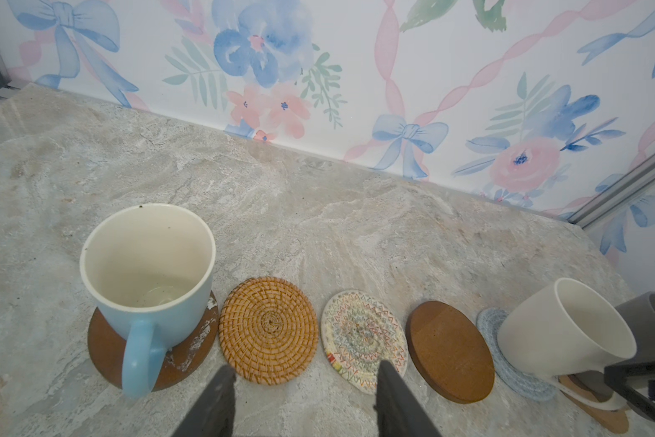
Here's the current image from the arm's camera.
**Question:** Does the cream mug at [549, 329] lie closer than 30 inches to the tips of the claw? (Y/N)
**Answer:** Y

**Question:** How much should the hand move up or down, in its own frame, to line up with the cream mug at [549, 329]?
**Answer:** down by 5.7 inches

